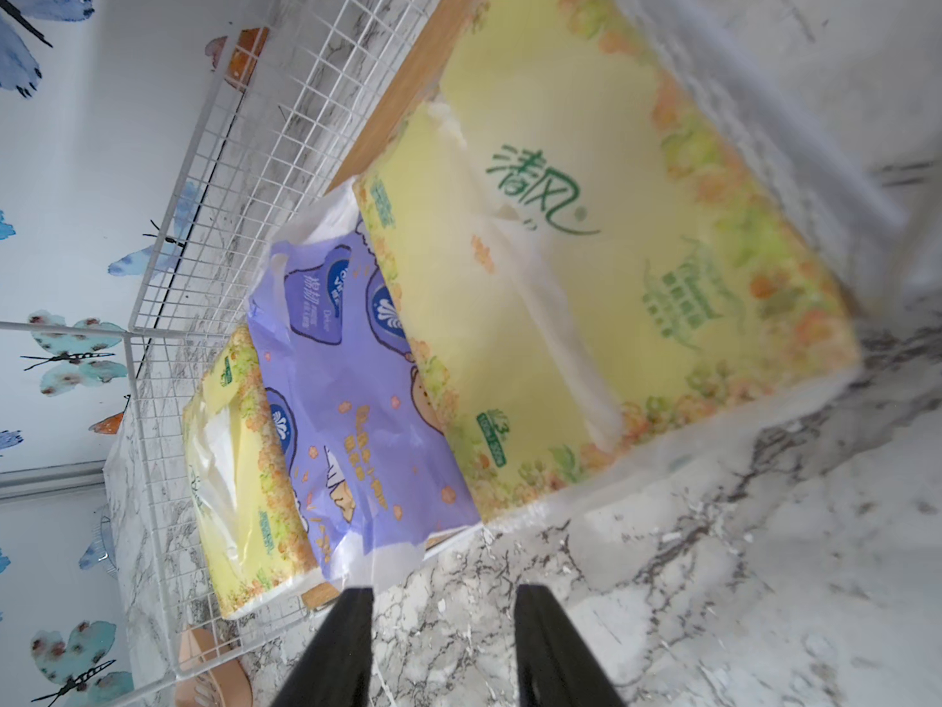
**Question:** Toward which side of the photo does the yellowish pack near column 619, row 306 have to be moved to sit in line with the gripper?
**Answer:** left

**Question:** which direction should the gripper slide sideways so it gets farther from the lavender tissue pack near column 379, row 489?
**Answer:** right

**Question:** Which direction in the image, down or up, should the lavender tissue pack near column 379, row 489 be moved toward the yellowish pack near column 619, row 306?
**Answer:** up

